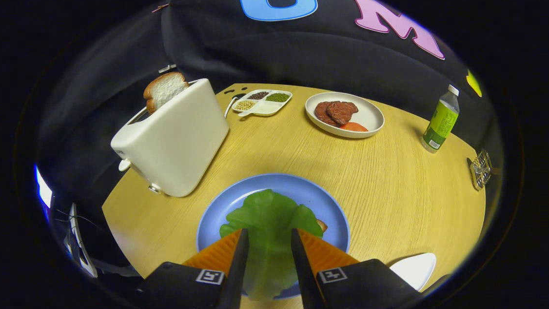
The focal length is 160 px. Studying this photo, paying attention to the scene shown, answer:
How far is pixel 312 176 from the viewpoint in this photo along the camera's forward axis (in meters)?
0.26

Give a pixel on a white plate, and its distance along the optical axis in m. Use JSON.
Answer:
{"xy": [370, 114], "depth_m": 0.364}

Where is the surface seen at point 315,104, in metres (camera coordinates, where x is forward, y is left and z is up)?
(0.411, -0.113, 0.160)

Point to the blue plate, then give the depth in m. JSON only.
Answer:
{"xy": [326, 200], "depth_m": 0.204}

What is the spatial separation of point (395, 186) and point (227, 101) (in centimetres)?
55.5

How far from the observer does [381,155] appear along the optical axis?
0.890 ft

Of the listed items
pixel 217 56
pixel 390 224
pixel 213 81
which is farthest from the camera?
pixel 213 81

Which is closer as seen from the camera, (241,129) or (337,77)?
(241,129)

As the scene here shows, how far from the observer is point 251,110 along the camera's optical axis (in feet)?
1.37

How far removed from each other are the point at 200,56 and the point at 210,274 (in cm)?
94.1

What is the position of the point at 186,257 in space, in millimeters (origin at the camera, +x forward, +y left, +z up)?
(170, 138, -181)

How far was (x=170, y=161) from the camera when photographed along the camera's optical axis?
0.664 feet

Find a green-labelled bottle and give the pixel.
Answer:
[440,119]

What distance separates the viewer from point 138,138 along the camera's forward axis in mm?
148

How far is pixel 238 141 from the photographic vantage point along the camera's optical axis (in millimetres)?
352

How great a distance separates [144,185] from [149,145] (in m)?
0.22

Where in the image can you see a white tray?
(416,268)

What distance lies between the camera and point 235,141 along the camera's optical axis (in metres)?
0.35

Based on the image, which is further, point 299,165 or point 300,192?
point 299,165

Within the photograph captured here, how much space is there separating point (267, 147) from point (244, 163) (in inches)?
2.44

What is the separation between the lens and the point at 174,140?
8.09 inches
